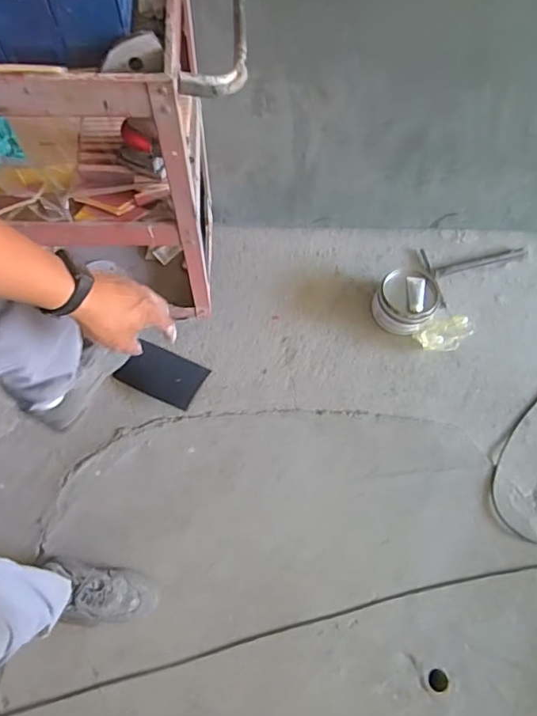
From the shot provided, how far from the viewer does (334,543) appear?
1.188 metres

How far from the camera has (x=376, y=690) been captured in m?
1.093

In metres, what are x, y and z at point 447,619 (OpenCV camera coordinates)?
(0.397, 0.581, 1.137)

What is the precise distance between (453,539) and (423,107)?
1.025 metres

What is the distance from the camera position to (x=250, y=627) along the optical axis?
112.4 cm

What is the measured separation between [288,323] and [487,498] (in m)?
0.654

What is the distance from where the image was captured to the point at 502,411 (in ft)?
4.314

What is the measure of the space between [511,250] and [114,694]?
149.0cm

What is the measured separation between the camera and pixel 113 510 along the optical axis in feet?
3.944

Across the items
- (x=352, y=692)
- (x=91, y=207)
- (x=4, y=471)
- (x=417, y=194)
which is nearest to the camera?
(x=91, y=207)

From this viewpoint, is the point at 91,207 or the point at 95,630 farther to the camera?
the point at 95,630

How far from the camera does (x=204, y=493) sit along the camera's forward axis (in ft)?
4.003

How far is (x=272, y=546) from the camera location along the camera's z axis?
46.54 inches

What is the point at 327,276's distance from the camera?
1.448 meters

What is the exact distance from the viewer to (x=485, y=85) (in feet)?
4.050

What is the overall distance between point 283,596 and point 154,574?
29.5 centimetres

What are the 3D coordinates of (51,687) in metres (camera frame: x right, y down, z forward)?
(-0.451, 0.683, 1.057)

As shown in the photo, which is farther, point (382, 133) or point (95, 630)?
point (382, 133)

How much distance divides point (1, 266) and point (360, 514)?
1010 millimetres

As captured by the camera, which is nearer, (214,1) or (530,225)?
(214,1)

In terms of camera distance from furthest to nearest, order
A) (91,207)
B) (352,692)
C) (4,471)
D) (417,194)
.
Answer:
1. (417,194)
2. (4,471)
3. (352,692)
4. (91,207)

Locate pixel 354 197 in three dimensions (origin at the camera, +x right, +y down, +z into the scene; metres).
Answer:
(0.234, -0.437, 1.429)

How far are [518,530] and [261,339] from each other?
2.515 ft
